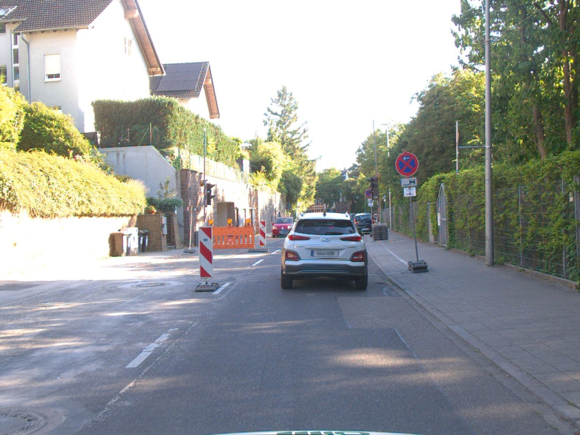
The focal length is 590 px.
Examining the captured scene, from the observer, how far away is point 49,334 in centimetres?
772

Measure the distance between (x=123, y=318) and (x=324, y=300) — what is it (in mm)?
3548

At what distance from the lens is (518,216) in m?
14.4

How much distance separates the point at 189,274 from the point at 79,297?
4503 mm

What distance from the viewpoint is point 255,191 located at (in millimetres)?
50728

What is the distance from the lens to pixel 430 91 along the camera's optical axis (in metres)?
32.0

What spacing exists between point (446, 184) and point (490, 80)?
687 centimetres

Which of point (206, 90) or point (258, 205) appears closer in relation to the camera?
point (258, 205)

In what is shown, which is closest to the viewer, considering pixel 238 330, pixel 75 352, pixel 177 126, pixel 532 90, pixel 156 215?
pixel 75 352

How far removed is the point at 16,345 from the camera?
7.22 meters

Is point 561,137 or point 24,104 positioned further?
point 24,104

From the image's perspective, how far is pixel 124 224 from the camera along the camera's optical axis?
80.6ft

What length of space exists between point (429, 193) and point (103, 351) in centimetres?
1992

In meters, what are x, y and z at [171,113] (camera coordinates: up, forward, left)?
(5.38, 31.82, 6.44)

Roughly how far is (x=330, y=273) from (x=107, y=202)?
1306cm

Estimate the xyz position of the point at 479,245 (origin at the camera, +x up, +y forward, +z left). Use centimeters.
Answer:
(-82, 1822, -592)

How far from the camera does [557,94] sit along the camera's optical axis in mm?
14464

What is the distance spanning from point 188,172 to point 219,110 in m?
32.0

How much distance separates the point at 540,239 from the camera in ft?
42.9

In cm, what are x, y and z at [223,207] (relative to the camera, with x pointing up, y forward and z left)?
(65, 4155, 470)

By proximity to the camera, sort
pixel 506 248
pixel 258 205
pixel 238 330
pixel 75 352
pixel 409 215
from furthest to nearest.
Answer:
pixel 258 205, pixel 409 215, pixel 506 248, pixel 238 330, pixel 75 352

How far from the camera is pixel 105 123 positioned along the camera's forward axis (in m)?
32.1
